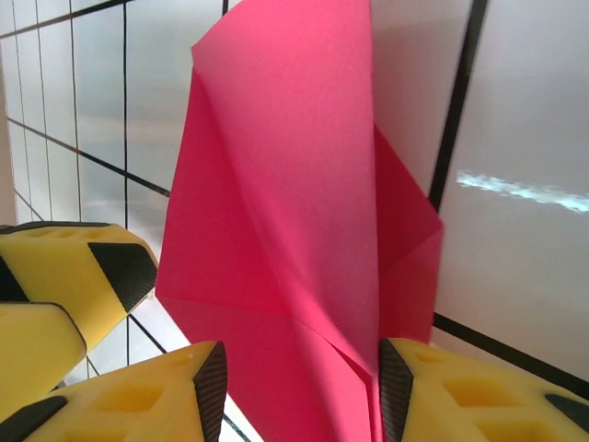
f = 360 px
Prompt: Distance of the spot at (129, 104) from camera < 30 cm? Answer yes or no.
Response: Yes

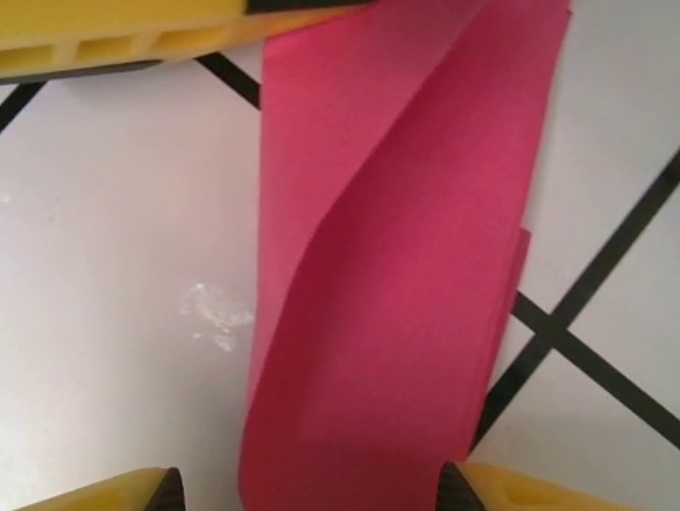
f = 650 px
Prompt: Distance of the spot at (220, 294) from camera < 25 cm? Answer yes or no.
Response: Yes

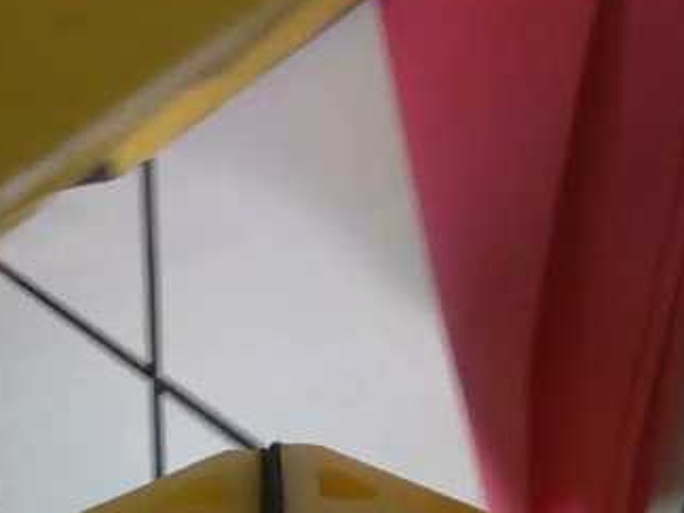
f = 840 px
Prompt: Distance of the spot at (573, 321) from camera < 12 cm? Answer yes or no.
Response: Yes

